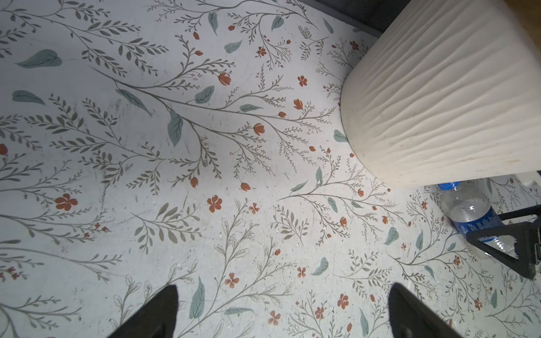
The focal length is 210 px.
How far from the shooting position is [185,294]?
212 millimetres

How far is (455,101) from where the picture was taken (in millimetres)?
187

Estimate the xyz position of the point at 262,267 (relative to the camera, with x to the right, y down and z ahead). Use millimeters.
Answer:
(-8, 105, 241)

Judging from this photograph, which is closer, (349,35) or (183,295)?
(183,295)

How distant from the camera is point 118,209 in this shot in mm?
212

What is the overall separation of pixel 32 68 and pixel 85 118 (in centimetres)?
6.2

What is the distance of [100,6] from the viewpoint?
0.831 ft

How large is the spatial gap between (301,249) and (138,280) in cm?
17.2

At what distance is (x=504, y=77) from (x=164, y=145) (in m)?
0.31

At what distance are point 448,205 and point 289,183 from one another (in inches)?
11.87

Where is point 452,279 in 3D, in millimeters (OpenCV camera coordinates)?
(303, 171, 331)

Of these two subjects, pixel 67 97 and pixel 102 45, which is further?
pixel 102 45

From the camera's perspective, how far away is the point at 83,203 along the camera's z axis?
20.4cm

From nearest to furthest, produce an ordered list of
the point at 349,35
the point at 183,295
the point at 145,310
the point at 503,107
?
1. the point at 145,310
2. the point at 503,107
3. the point at 183,295
4. the point at 349,35

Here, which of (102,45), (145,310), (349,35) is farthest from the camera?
(349,35)

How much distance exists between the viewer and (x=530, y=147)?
0.558ft

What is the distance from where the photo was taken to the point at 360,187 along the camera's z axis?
0.31 metres

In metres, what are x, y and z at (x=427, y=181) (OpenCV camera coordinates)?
(0.217, 0.016, 0.280)

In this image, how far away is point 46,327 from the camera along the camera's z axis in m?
0.18

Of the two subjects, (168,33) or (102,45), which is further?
(168,33)

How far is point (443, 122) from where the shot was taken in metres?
0.20

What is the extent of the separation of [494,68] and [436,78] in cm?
4.2

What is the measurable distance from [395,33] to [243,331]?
1.153 feet
